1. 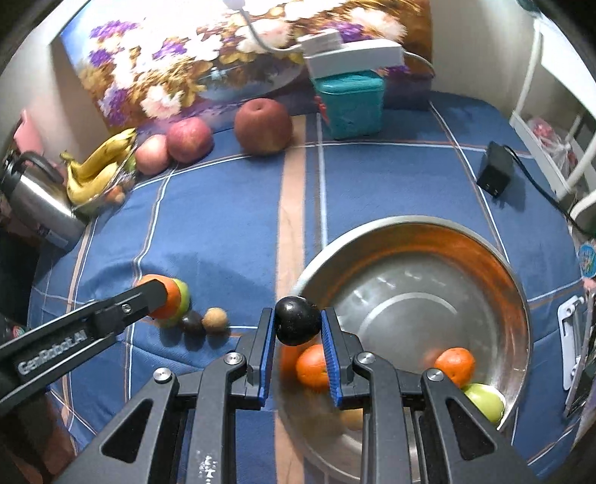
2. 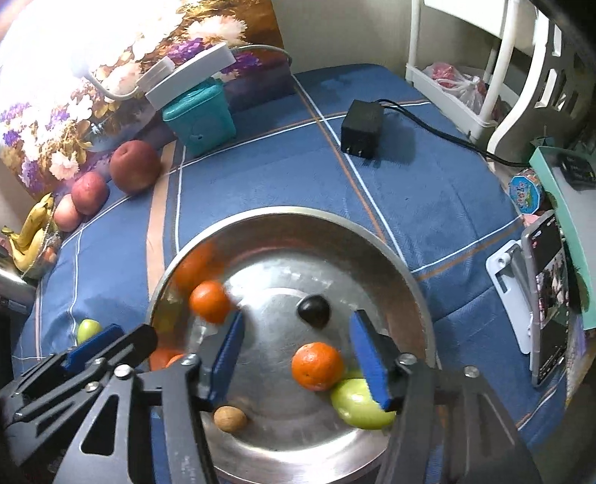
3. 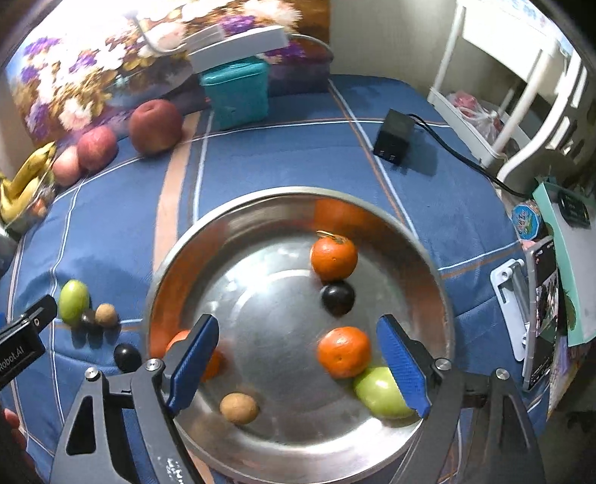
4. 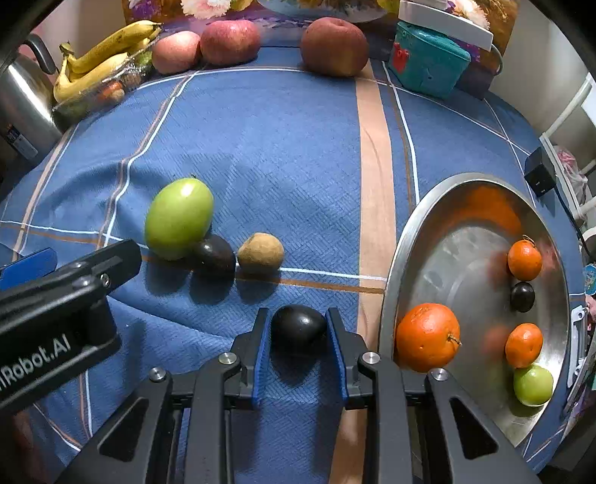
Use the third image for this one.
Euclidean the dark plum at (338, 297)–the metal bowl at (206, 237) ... 0.114 m
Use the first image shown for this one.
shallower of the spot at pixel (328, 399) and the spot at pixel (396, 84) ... the spot at pixel (328, 399)
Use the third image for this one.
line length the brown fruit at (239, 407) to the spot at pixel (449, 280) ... 0.210 m
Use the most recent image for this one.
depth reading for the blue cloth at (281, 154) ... 0.163 m
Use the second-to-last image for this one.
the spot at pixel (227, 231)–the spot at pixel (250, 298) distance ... 0.058 m
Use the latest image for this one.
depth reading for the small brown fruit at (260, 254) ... 0.121 m
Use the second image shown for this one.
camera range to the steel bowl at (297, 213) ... 0.187 m
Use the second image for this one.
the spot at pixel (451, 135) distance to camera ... 0.247 m
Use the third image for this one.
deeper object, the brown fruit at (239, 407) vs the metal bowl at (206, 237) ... the metal bowl
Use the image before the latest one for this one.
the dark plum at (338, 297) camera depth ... 0.164 m
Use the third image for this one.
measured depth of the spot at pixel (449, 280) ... 0.187 m
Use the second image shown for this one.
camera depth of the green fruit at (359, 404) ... 0.121 m
